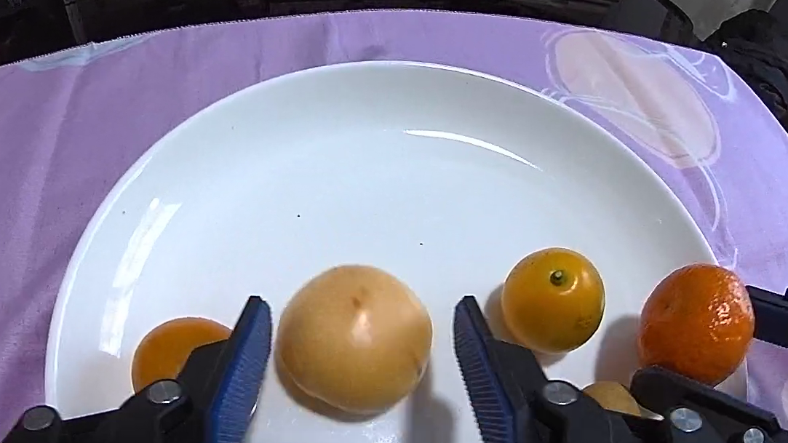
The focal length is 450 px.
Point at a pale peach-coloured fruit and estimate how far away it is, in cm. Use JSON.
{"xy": [355, 342], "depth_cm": 11.7}
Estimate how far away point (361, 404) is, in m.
0.119
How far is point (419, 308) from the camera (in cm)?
13.0
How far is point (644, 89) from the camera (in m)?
0.290
